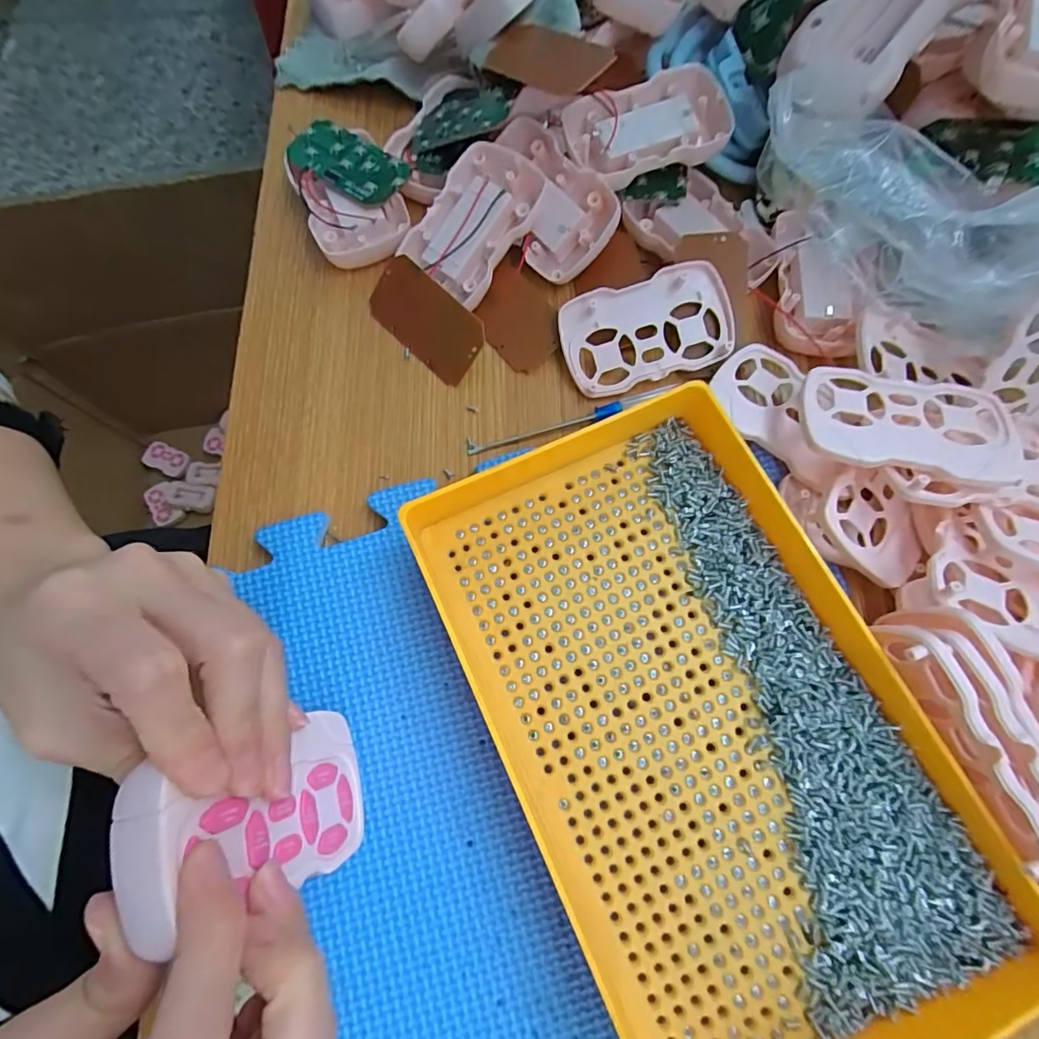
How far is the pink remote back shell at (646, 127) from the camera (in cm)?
28.8
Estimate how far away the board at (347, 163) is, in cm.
30.0
